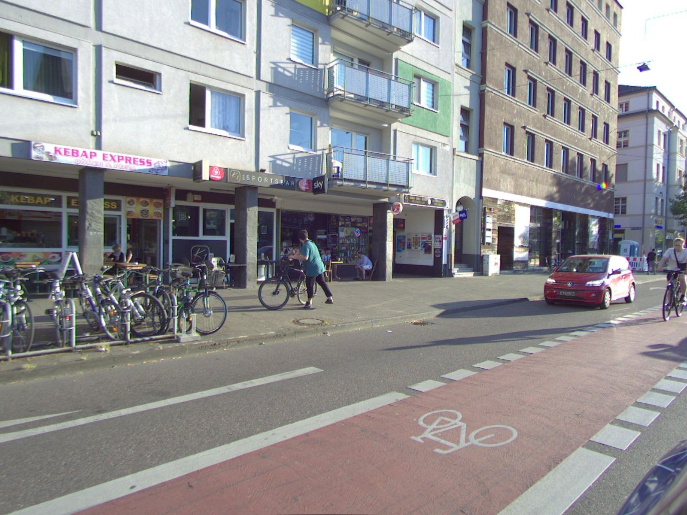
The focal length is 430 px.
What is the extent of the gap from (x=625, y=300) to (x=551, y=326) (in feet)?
21.7

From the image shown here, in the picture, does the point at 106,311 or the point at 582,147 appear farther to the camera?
the point at 582,147

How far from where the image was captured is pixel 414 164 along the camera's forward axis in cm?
1850

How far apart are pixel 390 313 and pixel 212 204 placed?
8213 mm

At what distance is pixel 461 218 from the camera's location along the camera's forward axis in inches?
877

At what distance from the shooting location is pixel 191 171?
38.5 feet

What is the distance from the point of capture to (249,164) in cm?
1293

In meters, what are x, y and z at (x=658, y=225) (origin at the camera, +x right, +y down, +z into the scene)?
(32.01, -3.16, 44.76)

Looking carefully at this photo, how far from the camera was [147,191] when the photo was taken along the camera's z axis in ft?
43.9

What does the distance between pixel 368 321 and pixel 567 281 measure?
6.98m

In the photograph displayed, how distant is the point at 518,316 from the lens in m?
10.2

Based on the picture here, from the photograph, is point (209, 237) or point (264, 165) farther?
point (209, 237)

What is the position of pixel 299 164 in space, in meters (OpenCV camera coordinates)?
(-1.47, -2.99, 14.13)

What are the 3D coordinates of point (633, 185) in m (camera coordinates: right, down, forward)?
(29.91, -7.22, 45.25)

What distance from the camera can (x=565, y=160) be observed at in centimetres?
2937

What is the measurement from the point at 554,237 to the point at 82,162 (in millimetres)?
26646

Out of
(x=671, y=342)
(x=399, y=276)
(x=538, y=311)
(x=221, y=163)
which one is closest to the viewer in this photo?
(x=671, y=342)

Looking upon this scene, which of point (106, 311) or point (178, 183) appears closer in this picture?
point (106, 311)

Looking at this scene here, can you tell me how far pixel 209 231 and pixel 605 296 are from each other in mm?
12381

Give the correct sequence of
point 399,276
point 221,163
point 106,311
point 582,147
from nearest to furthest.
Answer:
point 106,311
point 221,163
point 399,276
point 582,147

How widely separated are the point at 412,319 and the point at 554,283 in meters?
5.47

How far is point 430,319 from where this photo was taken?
9.77 m

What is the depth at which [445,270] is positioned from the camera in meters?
20.2
